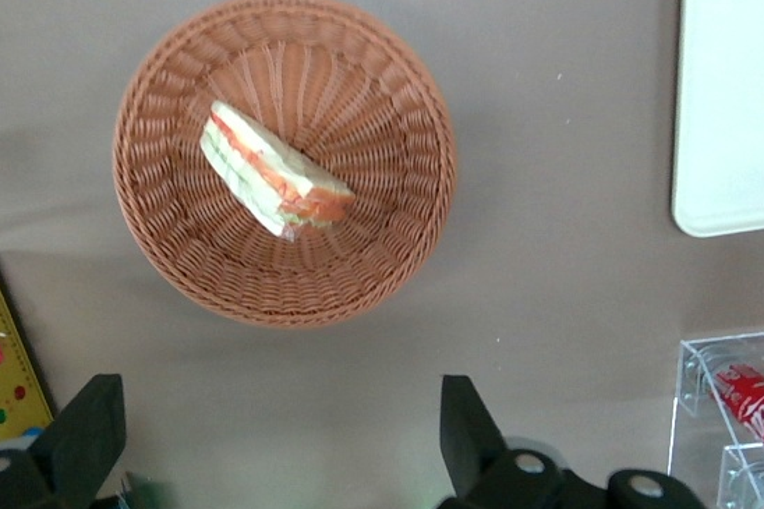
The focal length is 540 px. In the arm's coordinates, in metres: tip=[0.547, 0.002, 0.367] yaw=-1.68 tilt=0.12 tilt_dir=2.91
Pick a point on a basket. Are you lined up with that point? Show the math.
Basket: at (312, 67)
Where the gripper would land: (313, 189)
Gap right in the picture ~ -0.002 m
Gap up in the picture ~ 0.085 m
Picture right, in the arm's axes = (cos(yaw), sin(yaw)) = (cos(-1.68), sin(-1.68)) = (-0.109, -0.994)
Picture up, in the arm's axes = (-sin(yaw), cos(yaw)) = (0.994, -0.109)
Move = gap right * picture right + gap up * picture up = -0.002 * (-0.109, -0.994) + 0.085 * (0.994, -0.109) = (0.085, -0.007) m
Target = tip + move = (0.547, 0.002) + (0.085, -0.007) = (0.632, -0.005) m
Distance to move = sqrt(0.085**2 + (-0.007)**2) = 0.085 m
Lined up (within 0.02 m)? 0.085 >= 0.02, so no
